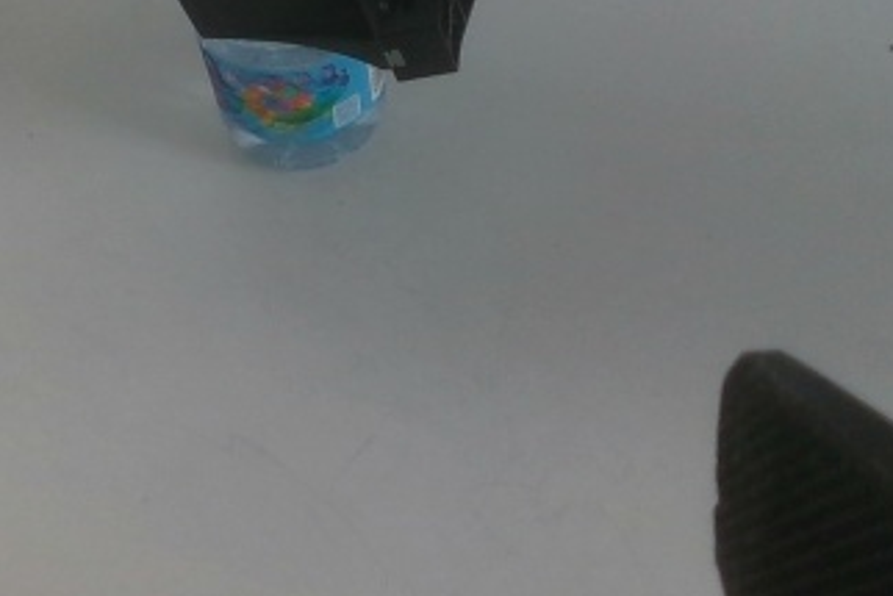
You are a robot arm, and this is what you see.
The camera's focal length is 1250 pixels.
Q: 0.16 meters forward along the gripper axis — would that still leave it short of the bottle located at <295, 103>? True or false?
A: True
